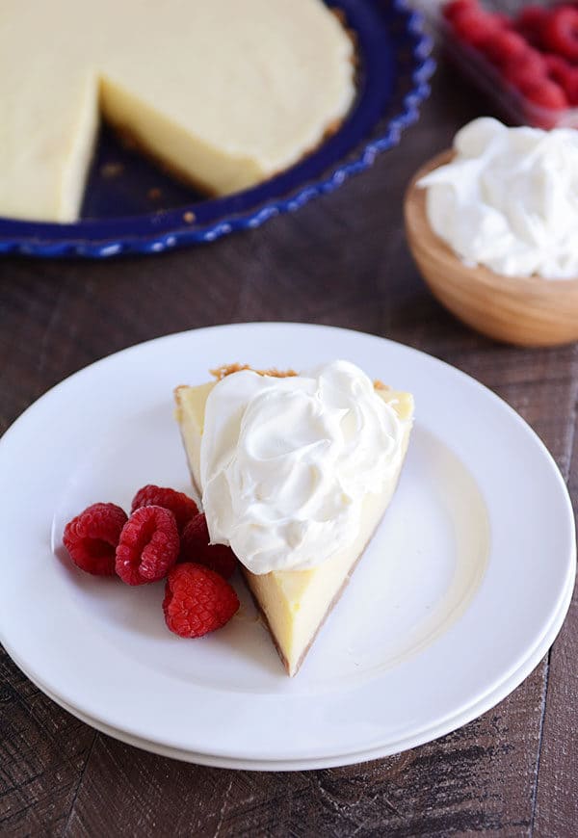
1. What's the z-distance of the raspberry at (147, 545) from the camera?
roughly 45.5 centimeters
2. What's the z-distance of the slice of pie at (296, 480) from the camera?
roughly 44.3 centimeters
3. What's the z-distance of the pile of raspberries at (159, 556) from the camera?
roughly 45.5 centimeters
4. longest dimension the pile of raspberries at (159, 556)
roughly 5.9 centimeters
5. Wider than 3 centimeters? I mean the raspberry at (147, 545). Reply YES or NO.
NO
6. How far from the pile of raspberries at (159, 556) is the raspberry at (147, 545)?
roughly 0.5 centimeters
